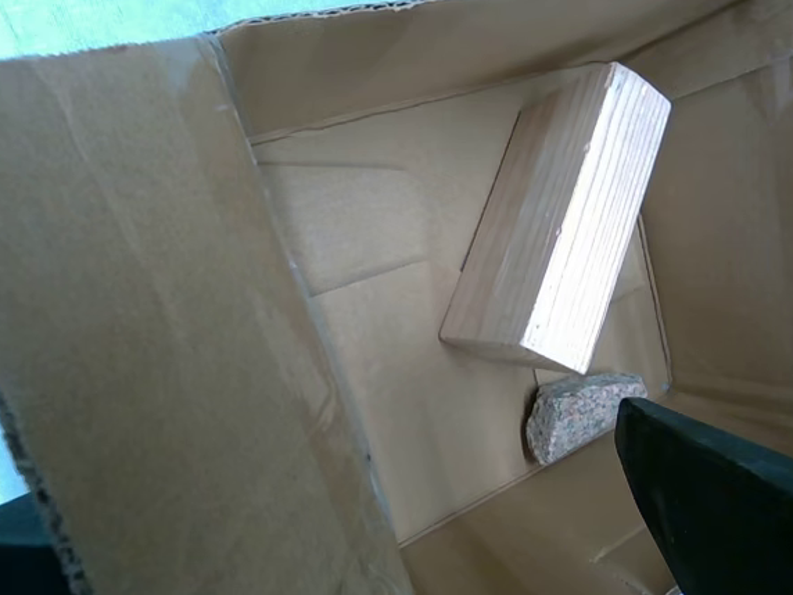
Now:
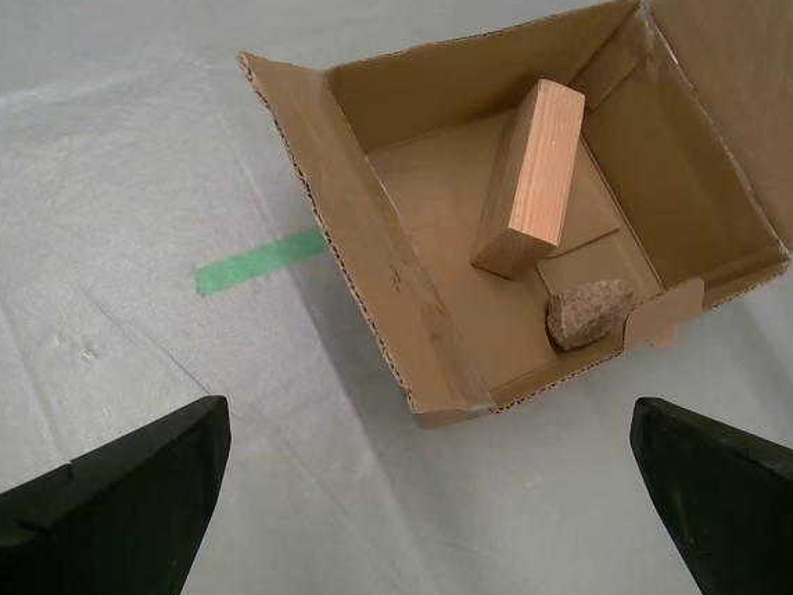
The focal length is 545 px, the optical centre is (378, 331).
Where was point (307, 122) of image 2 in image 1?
[136, 283]
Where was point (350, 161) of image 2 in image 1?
[257, 339]
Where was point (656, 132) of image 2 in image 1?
[747, 180]
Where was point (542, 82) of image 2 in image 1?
[616, 70]
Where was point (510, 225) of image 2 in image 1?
[525, 341]
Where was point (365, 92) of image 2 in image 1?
[310, 62]
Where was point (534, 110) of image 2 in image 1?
[595, 123]
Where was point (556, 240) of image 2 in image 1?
[585, 366]
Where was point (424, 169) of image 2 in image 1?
[391, 169]
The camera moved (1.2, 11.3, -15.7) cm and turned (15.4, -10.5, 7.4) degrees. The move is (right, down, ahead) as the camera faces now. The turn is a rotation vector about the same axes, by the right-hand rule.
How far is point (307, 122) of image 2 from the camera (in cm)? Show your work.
Match in image 1: (136, 283)
Lens distortion: small
Without the rotation = (136, 283) rotated by (-15.4, 10.5, -7.4) degrees = (250, 453)
Parallax in y = 453 - 122 = 331 px
Pixels from centre = 453 - 331 = 122 px
Depth = (focal length * move down - pixels from centre * move ahead) / parallax = (545 * 11.3 - 122 * (-15.7)) / 331 = (6158.5 - (-1915.4)) / 331 = 8073.9 / 331 = 24.4 cm
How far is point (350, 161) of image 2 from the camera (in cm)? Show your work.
Match in image 1: (257, 339)
Lens distortion: small
Without the rotation = (257, 339) rotated by (-15.4, 10.5, -7.4) degrees = (368, 497)
Parallax in y = 497 - 161 = 336 px
Pixels from centre = 497 - 331 = 166 px
Depth = (focal length * move down - pixels from centre * move ahead) / parallax = (545 * 11.3 - 166 * (-15.7)) / 336 = (6158.5 - (-2606.2)) / 336 = 8764.7 / 336 = 26.1 cm
